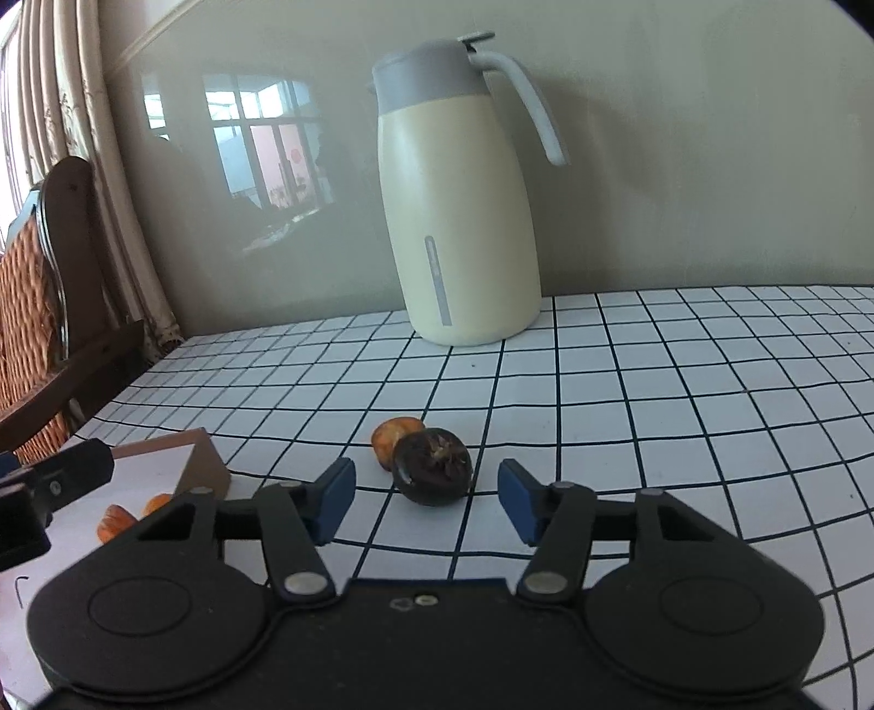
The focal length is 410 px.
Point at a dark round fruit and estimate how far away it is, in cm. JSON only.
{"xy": [432, 469], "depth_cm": 19.8}
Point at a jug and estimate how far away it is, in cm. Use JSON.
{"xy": [450, 176], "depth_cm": 29.3}
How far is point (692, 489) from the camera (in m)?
0.17
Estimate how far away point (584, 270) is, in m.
0.43
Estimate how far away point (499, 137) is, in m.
0.29
